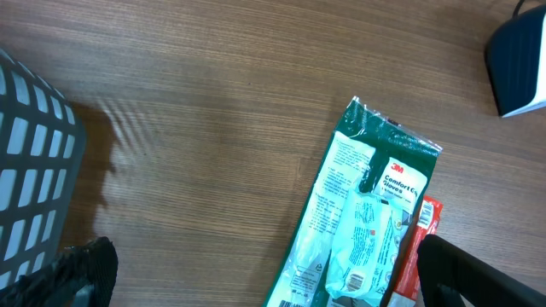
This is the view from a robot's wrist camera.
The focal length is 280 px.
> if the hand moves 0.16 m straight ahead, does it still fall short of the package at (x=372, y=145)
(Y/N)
Y.
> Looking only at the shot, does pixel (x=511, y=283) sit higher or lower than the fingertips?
In the shot, pixel (x=511, y=283) appears lower than the fingertips.
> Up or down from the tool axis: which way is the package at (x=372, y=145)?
In gripper coordinates, the vertical direction toward the package at (x=372, y=145) is down.
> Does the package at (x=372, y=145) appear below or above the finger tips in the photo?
The package at (x=372, y=145) appears above the finger tips in the photo.
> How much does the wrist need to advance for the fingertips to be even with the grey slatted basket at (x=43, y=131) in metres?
Along where the gripper points, the separation between its tips and the grey slatted basket is 0.119 m.
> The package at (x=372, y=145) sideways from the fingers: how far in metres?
Taken left-right from the claw, the package at (x=372, y=145) is located 0.117 m right.
